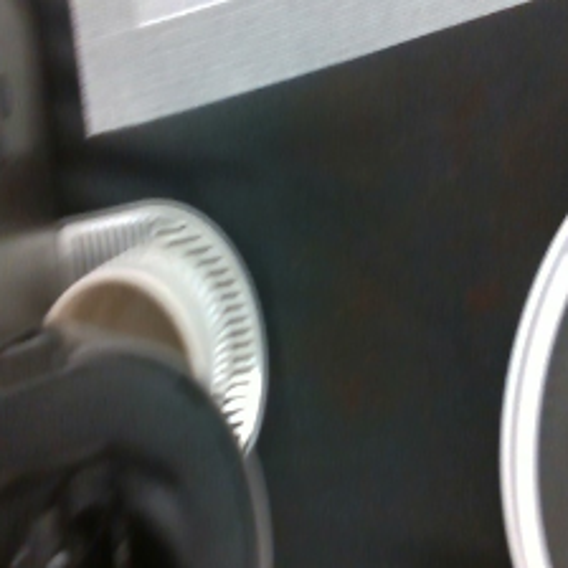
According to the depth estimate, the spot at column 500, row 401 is 440 millimeters from the camera.
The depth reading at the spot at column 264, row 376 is 438 millimeters.
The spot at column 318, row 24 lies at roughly 426 millimeters from the camera.
